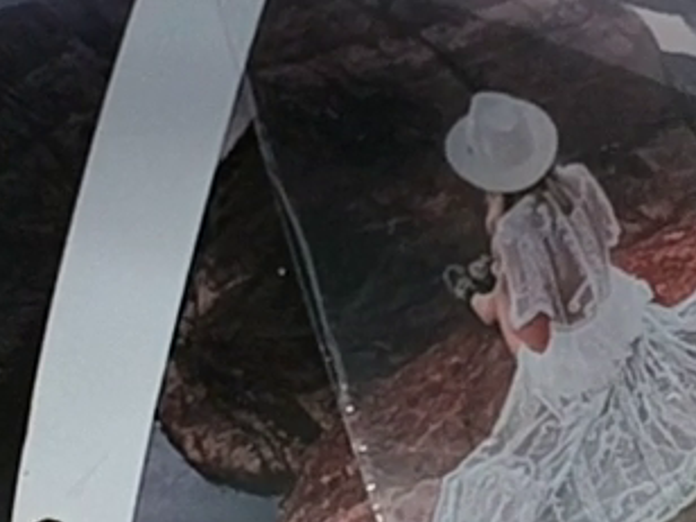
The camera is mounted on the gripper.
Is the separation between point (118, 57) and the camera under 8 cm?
no
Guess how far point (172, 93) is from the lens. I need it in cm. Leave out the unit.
14.6
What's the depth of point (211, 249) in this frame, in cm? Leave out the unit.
15.1
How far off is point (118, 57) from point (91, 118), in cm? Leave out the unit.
1.3
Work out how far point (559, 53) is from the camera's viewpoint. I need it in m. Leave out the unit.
0.159
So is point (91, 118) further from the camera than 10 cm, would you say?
yes
